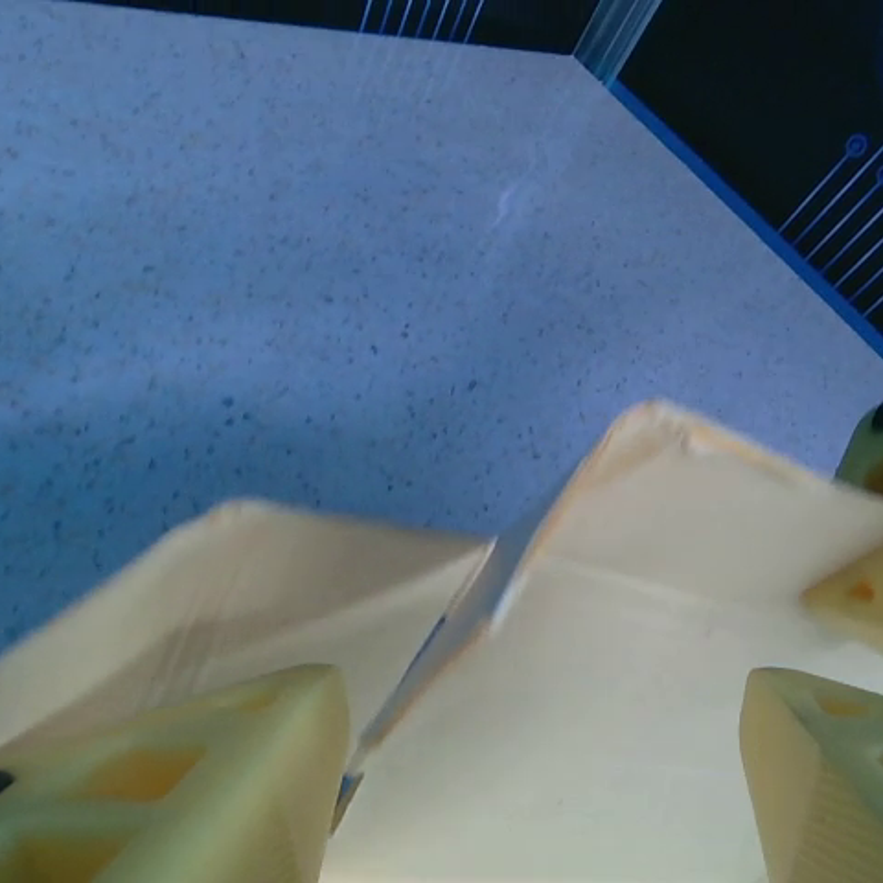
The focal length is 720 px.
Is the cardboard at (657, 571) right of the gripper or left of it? Right
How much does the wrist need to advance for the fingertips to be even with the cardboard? 0.035 metres
